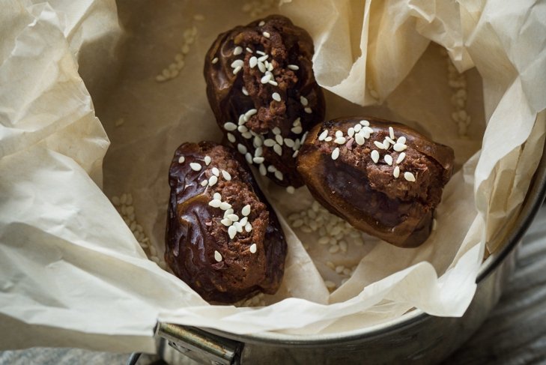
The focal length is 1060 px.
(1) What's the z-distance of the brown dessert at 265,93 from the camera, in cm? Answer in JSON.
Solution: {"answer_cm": 27.4}
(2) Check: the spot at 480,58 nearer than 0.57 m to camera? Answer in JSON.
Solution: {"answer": true}
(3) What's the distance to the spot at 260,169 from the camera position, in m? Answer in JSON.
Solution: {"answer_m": 0.286}
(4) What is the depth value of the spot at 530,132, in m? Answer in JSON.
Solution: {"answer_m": 0.244}
